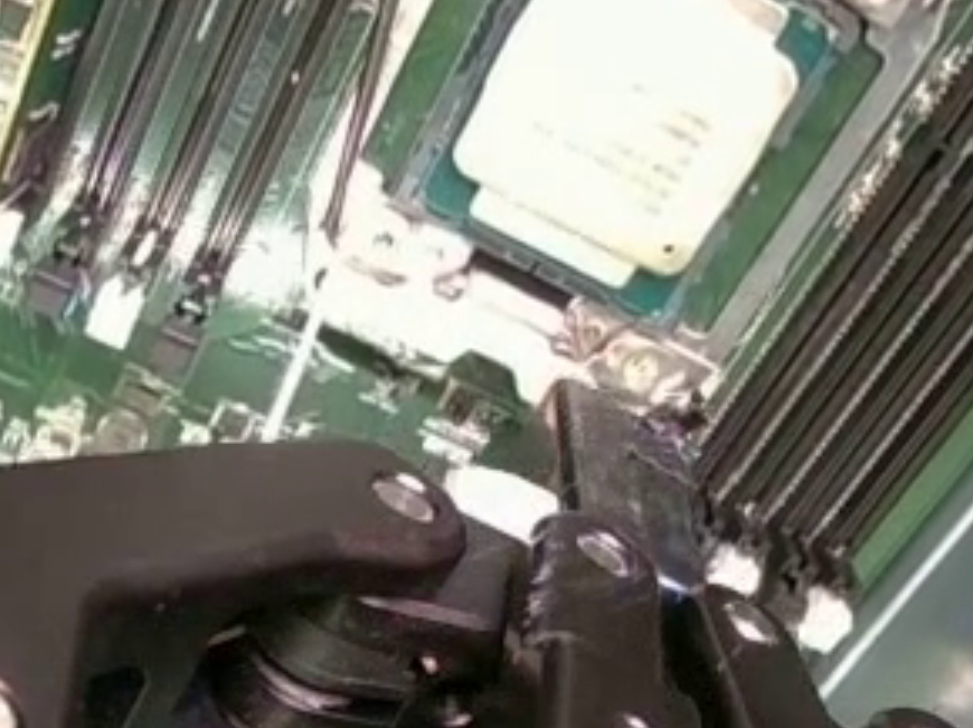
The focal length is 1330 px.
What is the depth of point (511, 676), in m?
0.10
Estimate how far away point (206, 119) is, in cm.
20.5
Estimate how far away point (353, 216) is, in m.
0.21
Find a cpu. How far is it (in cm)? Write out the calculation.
Position in the image: (655, 98)
Opposite edges: (509, 38), (745, 173)
Size in pixels = √((745 − 509)² + (173 − 38)²) = 272 px
True size ≈ 4.2 cm
Distance = focal length × true size / size in pixels = 1330 × 4.2 / 272 = 20.5 cm
